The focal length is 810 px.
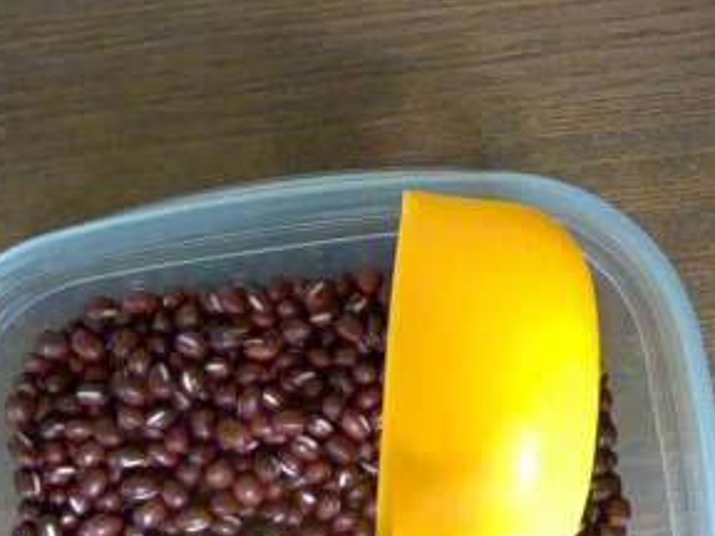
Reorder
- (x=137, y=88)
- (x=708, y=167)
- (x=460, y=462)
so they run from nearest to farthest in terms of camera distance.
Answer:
(x=460, y=462), (x=708, y=167), (x=137, y=88)

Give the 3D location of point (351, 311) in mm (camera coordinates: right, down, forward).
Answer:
(-1, 10, 188)

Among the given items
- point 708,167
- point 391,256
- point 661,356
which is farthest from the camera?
point 708,167

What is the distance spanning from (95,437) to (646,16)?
19.2cm

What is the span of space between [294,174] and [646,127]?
0.104 m

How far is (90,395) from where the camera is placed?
7.19 inches

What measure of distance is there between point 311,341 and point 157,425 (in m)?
0.039

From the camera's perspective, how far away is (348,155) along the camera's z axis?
240mm

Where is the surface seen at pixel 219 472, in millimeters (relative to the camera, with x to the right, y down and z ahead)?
(-31, 46, 182)

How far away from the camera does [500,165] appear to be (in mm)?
235

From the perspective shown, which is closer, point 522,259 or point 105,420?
point 522,259

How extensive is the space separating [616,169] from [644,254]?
86 millimetres

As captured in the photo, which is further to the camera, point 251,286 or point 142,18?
point 142,18

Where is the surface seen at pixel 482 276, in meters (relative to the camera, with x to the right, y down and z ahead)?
(0.018, 0.001, 0.116)

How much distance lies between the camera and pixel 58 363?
18.5 centimetres

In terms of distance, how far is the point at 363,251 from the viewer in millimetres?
179

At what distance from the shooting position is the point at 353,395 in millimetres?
185

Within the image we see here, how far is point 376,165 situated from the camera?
0.239 m

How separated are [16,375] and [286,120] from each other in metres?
0.108

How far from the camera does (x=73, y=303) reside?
0.179 metres

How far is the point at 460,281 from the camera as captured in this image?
0.115 metres

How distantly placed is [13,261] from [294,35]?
119 millimetres

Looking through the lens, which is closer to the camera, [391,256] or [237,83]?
[391,256]
